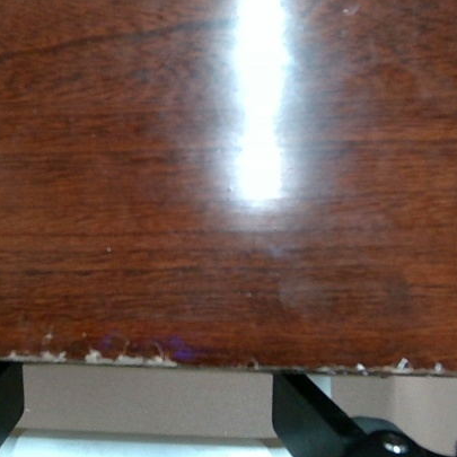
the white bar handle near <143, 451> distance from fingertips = 2.6 centimeters
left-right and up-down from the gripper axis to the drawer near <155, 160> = right by 0.4 centimeters, up by 7.9 centimeters
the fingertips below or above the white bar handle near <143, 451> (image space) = above
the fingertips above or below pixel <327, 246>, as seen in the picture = below
